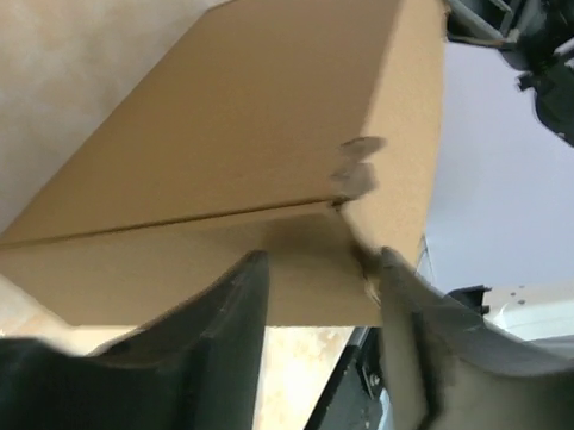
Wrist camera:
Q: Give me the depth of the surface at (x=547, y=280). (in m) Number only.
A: 0.833
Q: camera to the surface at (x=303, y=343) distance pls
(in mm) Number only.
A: 468
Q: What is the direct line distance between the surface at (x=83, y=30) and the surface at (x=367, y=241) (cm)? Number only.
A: 23.3
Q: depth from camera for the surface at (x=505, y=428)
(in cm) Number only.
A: 4.8
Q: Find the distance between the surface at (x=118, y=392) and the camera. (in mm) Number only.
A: 49
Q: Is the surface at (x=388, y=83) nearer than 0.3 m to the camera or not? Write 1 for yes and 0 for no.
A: 1
